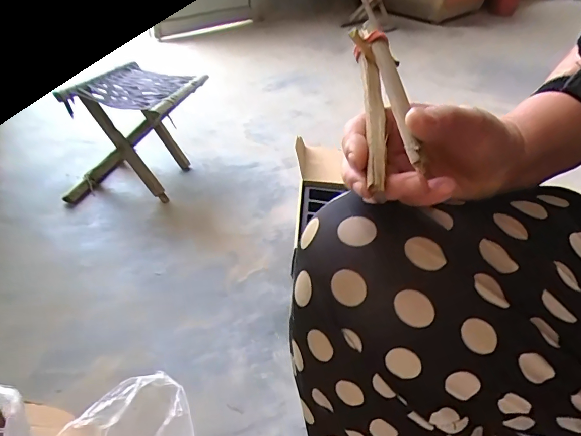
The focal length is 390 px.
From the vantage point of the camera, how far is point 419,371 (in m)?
0.239

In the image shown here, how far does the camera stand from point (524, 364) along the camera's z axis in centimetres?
24.2

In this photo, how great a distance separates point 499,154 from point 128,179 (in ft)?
3.365

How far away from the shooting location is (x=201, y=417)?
57.7cm

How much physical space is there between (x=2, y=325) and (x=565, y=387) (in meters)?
0.841

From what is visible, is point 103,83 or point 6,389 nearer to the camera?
point 6,389

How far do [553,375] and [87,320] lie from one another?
0.716 metres

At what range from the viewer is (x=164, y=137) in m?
1.129

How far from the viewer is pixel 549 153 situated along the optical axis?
284 mm

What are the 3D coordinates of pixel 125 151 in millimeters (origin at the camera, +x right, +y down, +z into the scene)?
(-425, -172, 1006)

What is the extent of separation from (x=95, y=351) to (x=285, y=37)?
225.6 cm

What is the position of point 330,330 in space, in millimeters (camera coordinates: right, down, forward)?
(26, 74, 259)

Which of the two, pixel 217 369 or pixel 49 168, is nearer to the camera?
pixel 217 369

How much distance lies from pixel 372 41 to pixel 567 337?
0.235 metres

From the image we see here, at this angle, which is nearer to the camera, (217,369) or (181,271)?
(217,369)

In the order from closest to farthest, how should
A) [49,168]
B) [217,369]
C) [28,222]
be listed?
[217,369], [28,222], [49,168]

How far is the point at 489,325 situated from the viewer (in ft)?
0.777

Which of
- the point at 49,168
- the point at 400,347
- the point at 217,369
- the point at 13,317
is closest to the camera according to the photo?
the point at 400,347

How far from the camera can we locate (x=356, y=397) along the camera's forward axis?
0.268m

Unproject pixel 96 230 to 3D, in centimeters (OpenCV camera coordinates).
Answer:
(-45.5, 3.0, 91.7)

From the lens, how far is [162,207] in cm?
100.3

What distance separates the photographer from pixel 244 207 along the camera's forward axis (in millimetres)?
1025

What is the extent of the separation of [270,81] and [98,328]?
1501 mm
